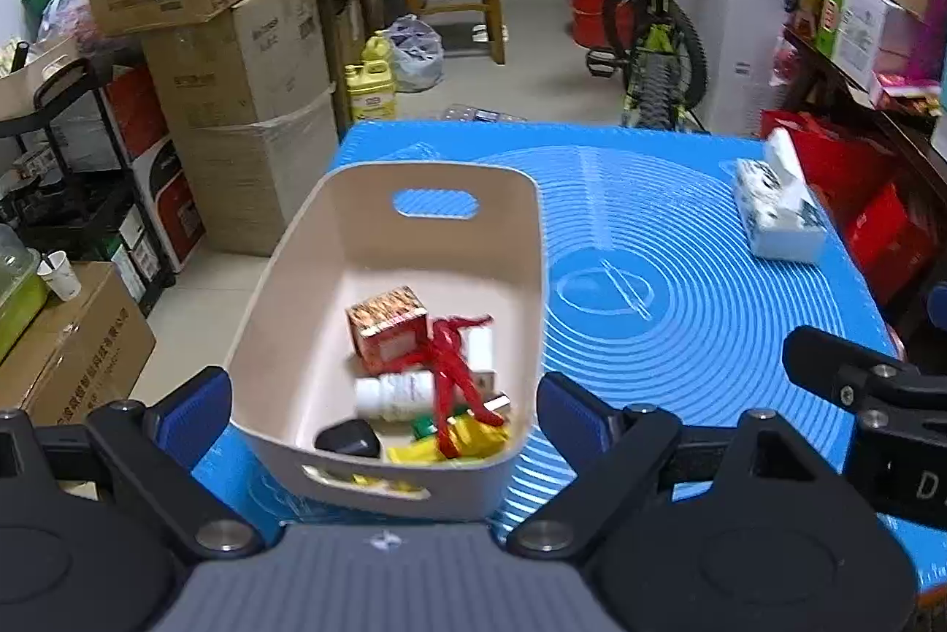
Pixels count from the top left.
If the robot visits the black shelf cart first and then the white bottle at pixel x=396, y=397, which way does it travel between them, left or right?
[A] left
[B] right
[B] right

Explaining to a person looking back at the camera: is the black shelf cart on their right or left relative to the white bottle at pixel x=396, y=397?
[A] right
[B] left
[A] right

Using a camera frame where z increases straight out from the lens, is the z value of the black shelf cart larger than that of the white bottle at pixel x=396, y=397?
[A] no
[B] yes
[B] yes

